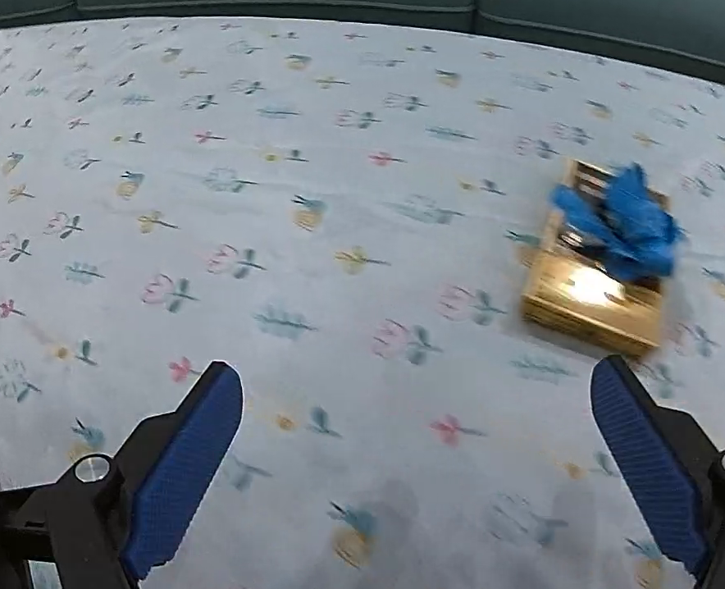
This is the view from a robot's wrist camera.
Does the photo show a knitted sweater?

No

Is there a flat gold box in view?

Yes

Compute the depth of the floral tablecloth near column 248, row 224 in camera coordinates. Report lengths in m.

0.216 meters

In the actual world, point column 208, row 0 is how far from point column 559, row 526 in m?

0.779 meters

